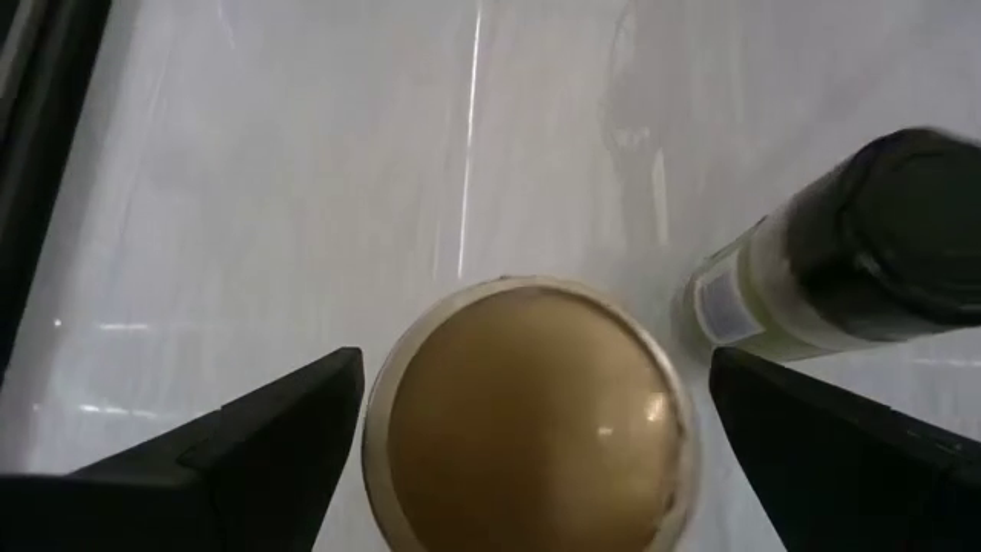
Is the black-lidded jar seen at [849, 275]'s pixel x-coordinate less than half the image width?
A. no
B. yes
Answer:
A.
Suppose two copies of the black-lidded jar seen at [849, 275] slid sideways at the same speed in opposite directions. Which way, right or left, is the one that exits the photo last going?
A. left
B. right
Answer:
A.
